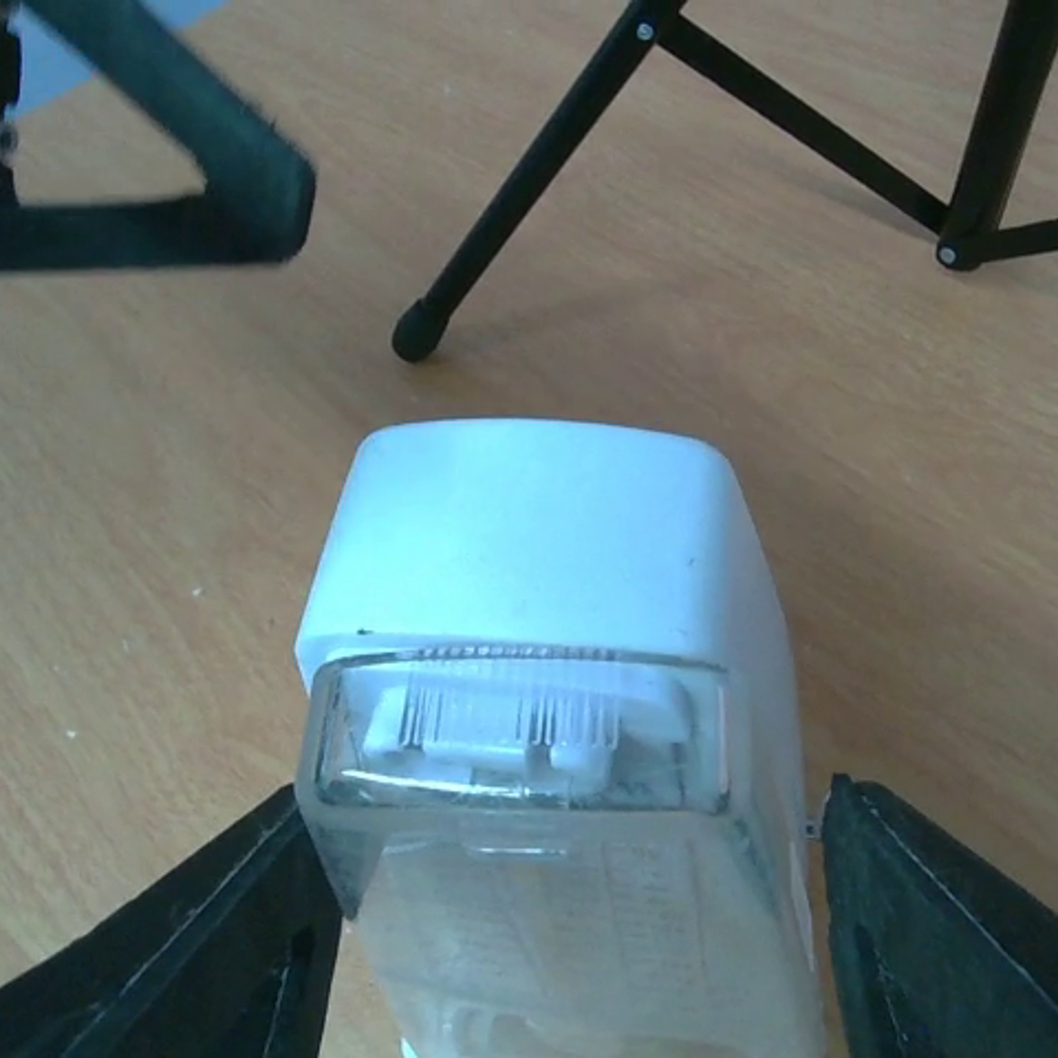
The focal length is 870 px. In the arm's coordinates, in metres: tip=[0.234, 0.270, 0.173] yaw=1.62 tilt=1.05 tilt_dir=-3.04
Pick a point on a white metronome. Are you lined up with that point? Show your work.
White metronome: pixel (552, 776)
Spot straight below the gripper: (583, 829)
Offset right in the image ≈ -0.001 m
Offset up in the image ≈ -0.001 m
Image right, in the arm's axes = (cos(yaw), sin(yaw)) = (cos(1.62), sin(1.62)) = (-0.049, 0.999)
Image up, in the arm's axes = (-sin(yaw), cos(yaw)) = (-0.999, -0.049)
Move = offset right · image right + offset up · image up = -0.001 · (-0.049, 0.999) + (-0.001) · (-0.999, -0.049) = (0.001, -0.001) m
Goal = tip + move = (0.234, 0.270) + (0.001, -0.001) = (0.235, 0.269) m
Length of the move = √(0.001² + (-0.001)²) = 0.001 m
Lined up (within 0.02 m)? 0.001 < 0.02, so yes
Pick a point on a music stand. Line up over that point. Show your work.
Music stand: pixel (968, 230)
Spot straight below the gripper: (583, 829)
Offset right in the image ≈ 0.133 m
Offset up in the image ≈ 0.248 m
Image right, in the arm's axes = (cos(yaw), sin(yaw)) = (cos(1.62), sin(1.62)) = (-0.049, 0.999)
Image up, in the arm's axes = (-sin(yaw), cos(yaw)) = (-0.999, -0.049)
Move = offset right · image right + offset up · image up = 0.133 · (-0.049, 0.999) + 0.248 · (-0.999, -0.049) = (-0.254, 0.121) m
Goal = tip + move = (0.234, 0.270) + (-0.254, 0.121) = (-0.020, 0.391) m
Length of the move = √((-0.254)² + 0.121²) = 0.281 m
Lined up before the move (within 0.02 m)? 0.281 ≥ 0.02, so no
